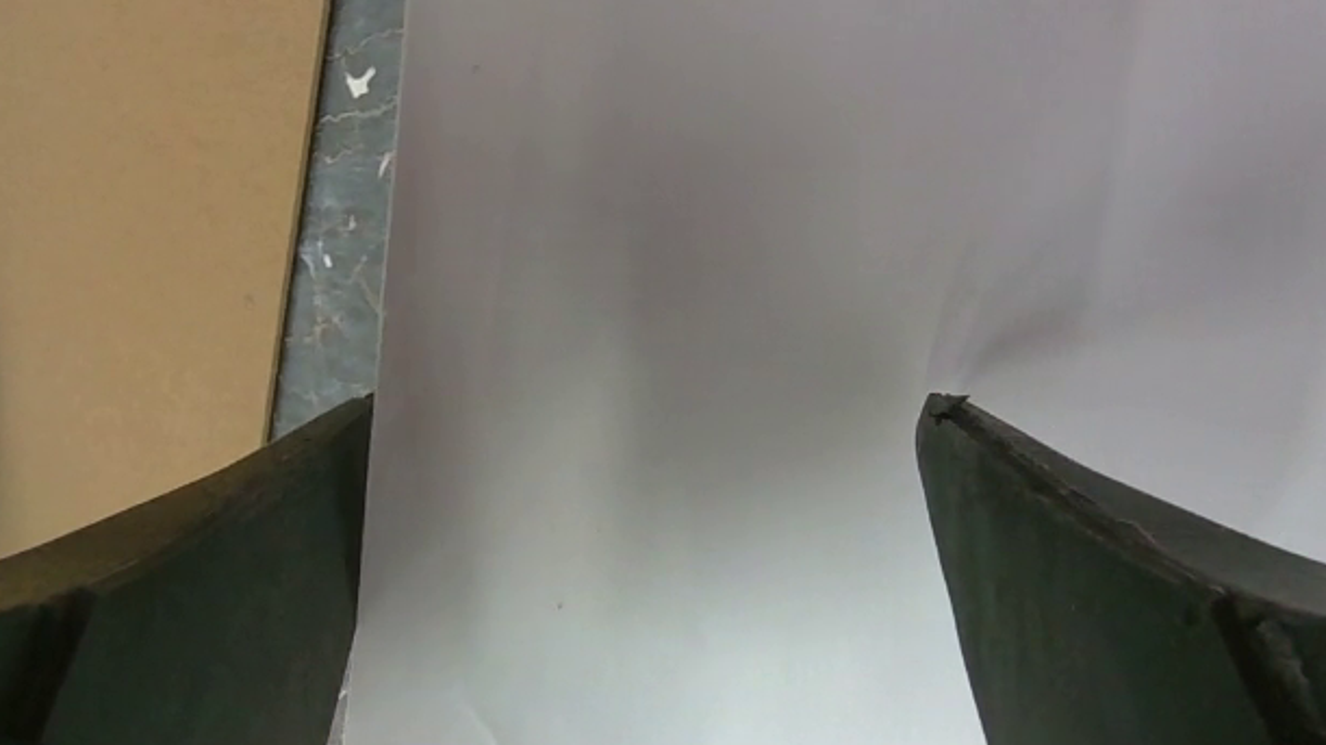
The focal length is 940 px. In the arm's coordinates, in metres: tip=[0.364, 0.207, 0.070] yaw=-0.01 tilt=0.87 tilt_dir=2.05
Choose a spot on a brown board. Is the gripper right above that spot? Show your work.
Brown board: at (68, 57)
Going straight down, the gripper lands at: (761, 367)
Error right in the picture ≈ -0.260 m
Error up in the picture ≈ 0.078 m
Picture right, in the arm's axes = (cos(yaw), sin(yaw)) = (cos(-0.01), sin(-0.01)) = (1.000, -0.010)
Picture up, in the arm's axes = (-sin(yaw), cos(yaw)) = (0.010, 1.000)
Move = error right * picture right + error up * picture up = -0.260 * (1.000, -0.010) + 0.078 * (0.010, 1.000) = (-0.259, 0.081) m
Target = tip + move = (0.364, 0.207) + (-0.259, 0.081) = (0.105, 0.288) m
Distance to move = sqrt((-0.259)^2 + 0.081^2) = 0.271 m
Lined up (within 0.02 m)? 0.271 >= 0.02, so no
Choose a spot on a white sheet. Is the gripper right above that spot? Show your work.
White sheet: at (1040, 96)
Going straight down, the gripper lands at: (761, 367)
Error right in the picture ≈ 0.048 m
Error up in the picture ≈ 0.051 m
Picture right, in the arm's axes = (cos(yaw), sin(yaw)) = (cos(-0.01), sin(-0.01)) = (1.000, -0.010)
Picture up, in the arm's axes = (-sin(yaw), cos(yaw)) = (0.010, 1.000)
Move = error right * picture right + error up * picture up = 0.048 * (1.000, -0.010) + 0.051 * (0.010, 1.000) = (0.049, 0.051) m
Target = tip + move = (0.364, 0.207) + (0.049, 0.051) = (0.413, 0.258) m
Distance to move = sqrt(0.049^2 + 0.051^2) = 0.071 m
Lined up (within 0.02 m)? 0.071 >= 0.02, so no
